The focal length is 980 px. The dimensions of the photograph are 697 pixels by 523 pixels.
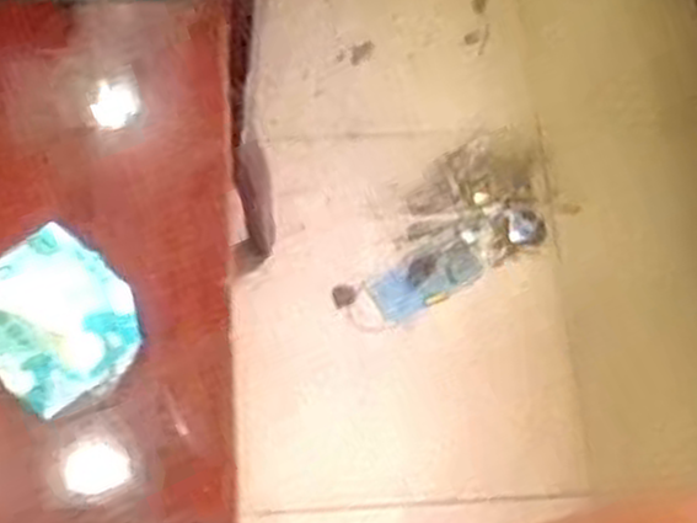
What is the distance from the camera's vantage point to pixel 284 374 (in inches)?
57.53

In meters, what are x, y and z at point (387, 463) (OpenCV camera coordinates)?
(0.058, 0.300, 1.478)

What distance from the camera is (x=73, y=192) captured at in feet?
2.569

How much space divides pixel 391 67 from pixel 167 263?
3.067ft

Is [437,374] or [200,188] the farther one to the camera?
[437,374]

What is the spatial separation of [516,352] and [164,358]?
33.54 inches

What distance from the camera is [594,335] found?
1529 mm

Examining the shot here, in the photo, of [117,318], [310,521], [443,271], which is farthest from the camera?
[443,271]

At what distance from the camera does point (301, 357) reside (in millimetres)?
1470

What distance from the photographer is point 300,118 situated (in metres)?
1.568

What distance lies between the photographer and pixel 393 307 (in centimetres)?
150.2

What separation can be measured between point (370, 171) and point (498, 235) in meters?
0.225

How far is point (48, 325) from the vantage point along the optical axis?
0.705 m

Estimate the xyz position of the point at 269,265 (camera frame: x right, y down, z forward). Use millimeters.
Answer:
(-117, 5, 1462)

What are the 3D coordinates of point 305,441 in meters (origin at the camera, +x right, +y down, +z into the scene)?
(-0.063, 0.263, 1.455)

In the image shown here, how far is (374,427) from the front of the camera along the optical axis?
4.864ft

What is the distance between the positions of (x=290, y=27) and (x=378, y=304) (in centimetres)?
47.6

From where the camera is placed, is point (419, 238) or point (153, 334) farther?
point (419, 238)

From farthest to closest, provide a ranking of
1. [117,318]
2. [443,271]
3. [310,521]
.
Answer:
[443,271]
[310,521]
[117,318]

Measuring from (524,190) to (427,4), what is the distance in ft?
1.214

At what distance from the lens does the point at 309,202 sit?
1.554 metres
